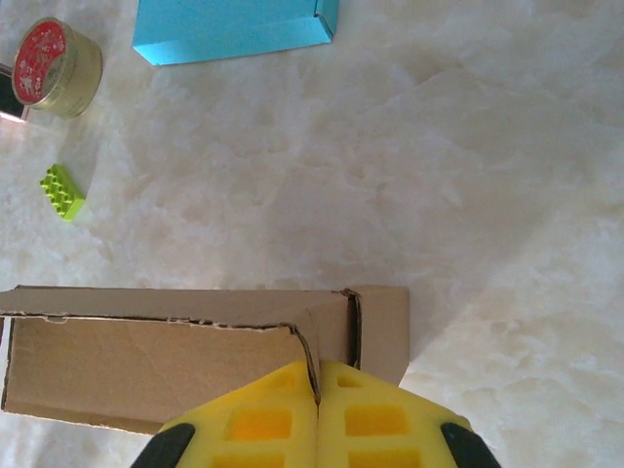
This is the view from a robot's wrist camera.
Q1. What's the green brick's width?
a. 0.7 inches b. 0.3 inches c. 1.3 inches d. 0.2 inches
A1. c. 1.3 inches

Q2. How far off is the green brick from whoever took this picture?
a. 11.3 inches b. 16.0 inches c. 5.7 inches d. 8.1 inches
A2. b. 16.0 inches

